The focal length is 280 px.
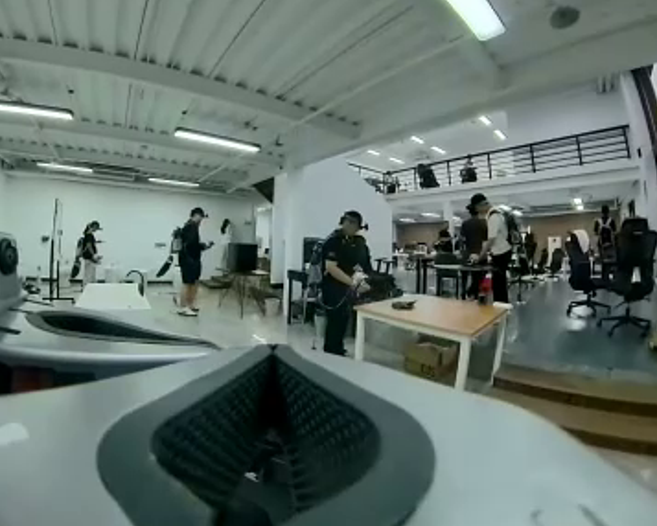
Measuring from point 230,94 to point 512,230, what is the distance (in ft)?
11.77

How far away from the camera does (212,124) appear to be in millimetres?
3209

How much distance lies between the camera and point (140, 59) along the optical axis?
5.412ft

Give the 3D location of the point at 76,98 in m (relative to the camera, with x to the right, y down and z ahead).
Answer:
(-2.874, -1.807, 2.025)

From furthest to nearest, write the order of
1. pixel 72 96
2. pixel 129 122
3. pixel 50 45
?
pixel 129 122
pixel 72 96
pixel 50 45

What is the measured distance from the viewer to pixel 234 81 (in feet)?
7.36

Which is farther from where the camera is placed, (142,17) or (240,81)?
(240,81)

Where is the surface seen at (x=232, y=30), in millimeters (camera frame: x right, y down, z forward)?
(-660, -1700, 1514)

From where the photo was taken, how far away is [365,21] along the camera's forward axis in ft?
5.03

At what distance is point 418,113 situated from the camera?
2.75 m

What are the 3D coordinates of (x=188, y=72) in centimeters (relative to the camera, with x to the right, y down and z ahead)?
(-126.6, -174.7, 197.3)

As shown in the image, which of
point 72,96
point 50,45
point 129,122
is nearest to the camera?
point 50,45

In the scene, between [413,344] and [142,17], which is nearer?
[142,17]

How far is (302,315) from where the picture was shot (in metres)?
4.46

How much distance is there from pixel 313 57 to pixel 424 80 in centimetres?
113.0

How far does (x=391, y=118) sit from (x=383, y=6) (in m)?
1.66

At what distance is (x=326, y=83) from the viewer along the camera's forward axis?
240.0cm

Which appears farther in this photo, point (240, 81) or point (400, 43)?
point (240, 81)

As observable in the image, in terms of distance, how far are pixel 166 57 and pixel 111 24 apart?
0.58 meters

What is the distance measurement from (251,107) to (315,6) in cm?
132.7

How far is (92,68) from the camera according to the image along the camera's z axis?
1.41 meters

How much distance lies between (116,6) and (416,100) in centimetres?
294.9

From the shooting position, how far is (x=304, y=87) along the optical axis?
2449mm
